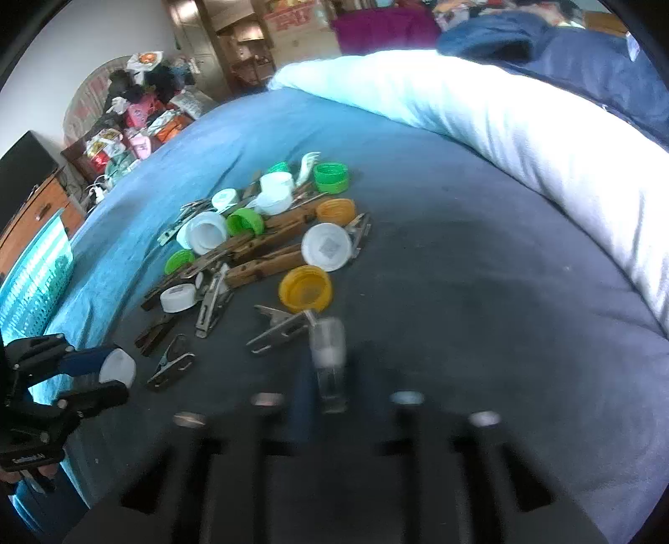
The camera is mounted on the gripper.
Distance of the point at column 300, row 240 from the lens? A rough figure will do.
Its depth is about 18 centimeters.
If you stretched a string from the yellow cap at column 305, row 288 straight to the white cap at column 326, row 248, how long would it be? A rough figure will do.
~3 centimeters
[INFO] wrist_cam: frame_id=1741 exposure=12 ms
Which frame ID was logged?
Frame 1741
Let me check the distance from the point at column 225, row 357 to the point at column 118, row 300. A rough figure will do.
About 17 centimeters, straight-line.
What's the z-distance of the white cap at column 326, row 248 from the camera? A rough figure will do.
Close to 16 centimeters.
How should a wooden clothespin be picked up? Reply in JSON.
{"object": "wooden clothespin", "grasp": "across its narrow sides, near the middle", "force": "gentle", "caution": "avoid squeezing the handle ends, which opens it"}
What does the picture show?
A wide-angle view over a gripper of plastic caps and clips piled on a bed.
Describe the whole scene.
A pile of plastic caps and wooden and metal clips lies on a bed with a dark grey-blue sheet. A light rolled-up cover and a dark blue one lie along the far side of the bed. A turquoise basket, a wooden cabinet and a heap of mixed items are at the left, with a doorway behind.
